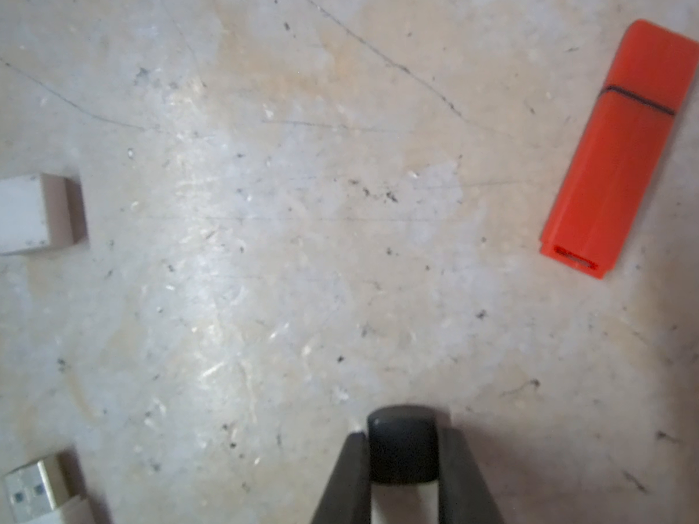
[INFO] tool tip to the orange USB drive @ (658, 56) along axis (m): 0.037
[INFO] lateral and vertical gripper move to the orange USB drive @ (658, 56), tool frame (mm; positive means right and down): +59, -84
